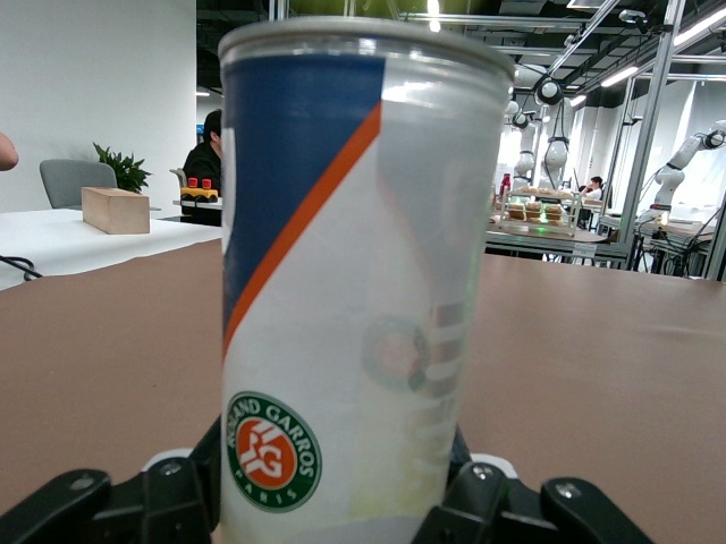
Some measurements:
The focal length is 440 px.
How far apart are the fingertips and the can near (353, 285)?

9.8 centimetres.

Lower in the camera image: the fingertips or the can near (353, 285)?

The fingertips.

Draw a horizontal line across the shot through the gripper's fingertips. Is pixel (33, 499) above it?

No.

